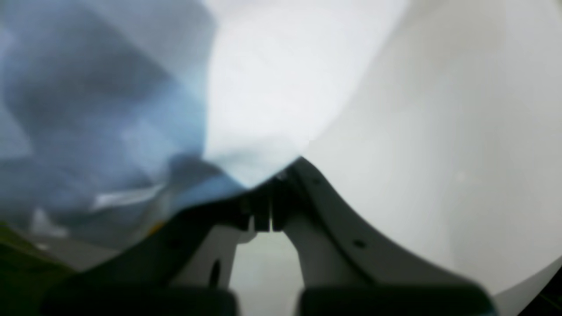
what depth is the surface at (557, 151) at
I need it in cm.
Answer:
19 cm from the camera.
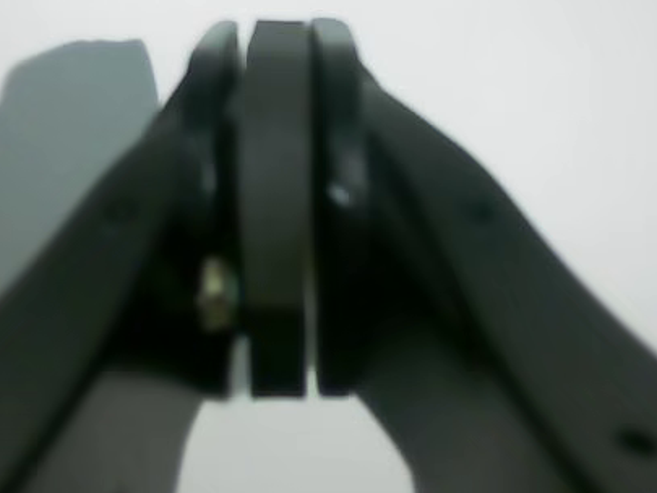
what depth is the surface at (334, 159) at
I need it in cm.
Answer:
9 cm from the camera.
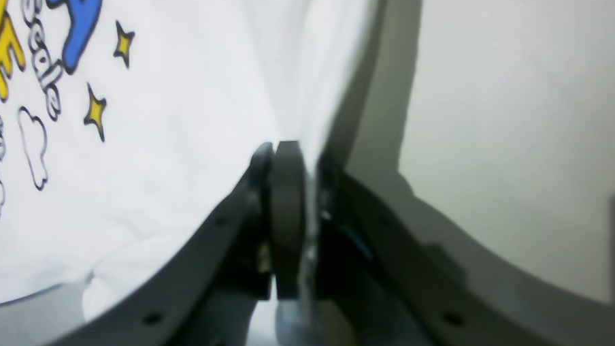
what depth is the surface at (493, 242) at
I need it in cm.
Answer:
10 cm from the camera.
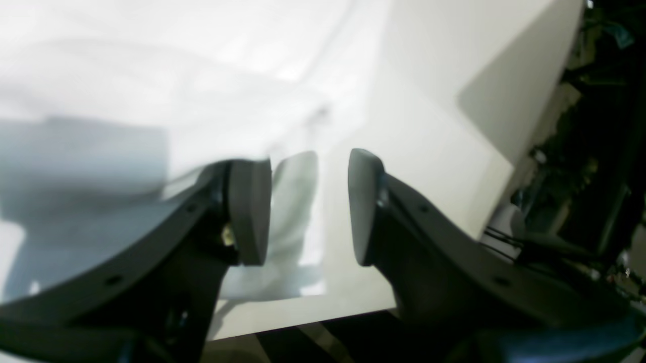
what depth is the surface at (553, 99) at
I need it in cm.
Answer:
35 cm from the camera.
